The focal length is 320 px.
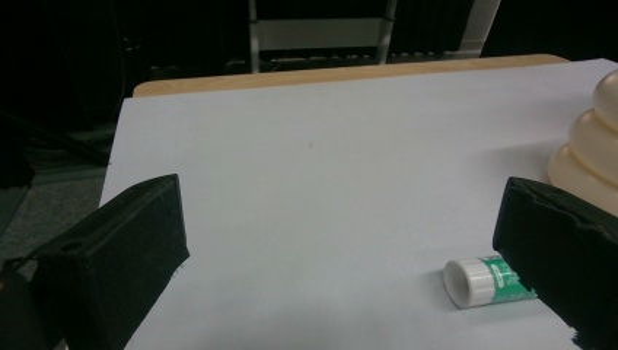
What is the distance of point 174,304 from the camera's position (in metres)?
0.174

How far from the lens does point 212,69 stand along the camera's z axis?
1.725m

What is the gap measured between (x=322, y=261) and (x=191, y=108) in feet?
0.781

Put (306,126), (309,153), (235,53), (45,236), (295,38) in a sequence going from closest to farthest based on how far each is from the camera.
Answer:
(309,153) < (306,126) < (45,236) < (295,38) < (235,53)

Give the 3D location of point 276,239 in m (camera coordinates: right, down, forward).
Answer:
(-0.022, 0.043, 0.213)

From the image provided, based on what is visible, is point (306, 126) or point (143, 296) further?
point (306, 126)

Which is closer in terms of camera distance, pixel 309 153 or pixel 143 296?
pixel 143 296

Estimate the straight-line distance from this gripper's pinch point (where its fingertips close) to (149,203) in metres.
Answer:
0.063

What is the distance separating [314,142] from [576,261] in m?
0.256

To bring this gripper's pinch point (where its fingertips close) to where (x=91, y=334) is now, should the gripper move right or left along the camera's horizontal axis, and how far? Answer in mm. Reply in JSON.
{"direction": "left", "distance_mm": 48}

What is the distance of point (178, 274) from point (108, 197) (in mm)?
97

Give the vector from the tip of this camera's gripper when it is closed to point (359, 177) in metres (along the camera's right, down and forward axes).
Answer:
(0.033, -0.006, 0.156)

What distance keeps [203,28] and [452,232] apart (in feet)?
5.595

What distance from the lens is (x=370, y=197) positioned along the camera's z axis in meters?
0.251

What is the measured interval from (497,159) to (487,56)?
3.435 feet

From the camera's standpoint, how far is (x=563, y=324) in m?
0.177

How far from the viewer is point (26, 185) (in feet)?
3.708

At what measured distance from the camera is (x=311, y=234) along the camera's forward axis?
21.9cm

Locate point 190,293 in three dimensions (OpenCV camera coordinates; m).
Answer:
(-0.068, 0.067, 0.179)

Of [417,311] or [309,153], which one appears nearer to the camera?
[417,311]

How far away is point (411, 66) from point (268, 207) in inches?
17.21

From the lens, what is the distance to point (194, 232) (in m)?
0.214

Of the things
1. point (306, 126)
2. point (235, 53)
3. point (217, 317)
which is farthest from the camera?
point (235, 53)

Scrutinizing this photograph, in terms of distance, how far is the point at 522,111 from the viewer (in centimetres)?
39.0

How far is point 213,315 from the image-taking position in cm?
17.1

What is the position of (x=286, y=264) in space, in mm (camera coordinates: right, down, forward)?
(-14, 56, 198)

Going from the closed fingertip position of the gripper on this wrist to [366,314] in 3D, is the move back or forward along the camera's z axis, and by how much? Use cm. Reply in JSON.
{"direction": "forward", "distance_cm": 6.2}
